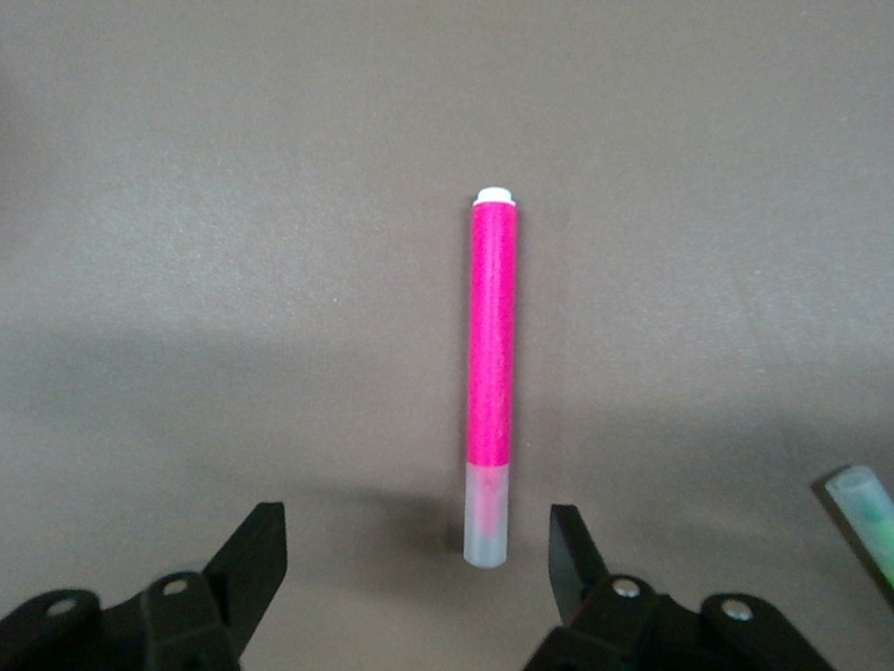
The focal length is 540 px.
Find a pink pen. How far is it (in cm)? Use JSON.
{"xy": [489, 380], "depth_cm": 18.8}
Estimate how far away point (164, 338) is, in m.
0.207
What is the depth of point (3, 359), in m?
0.212
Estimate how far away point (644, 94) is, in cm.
19.4
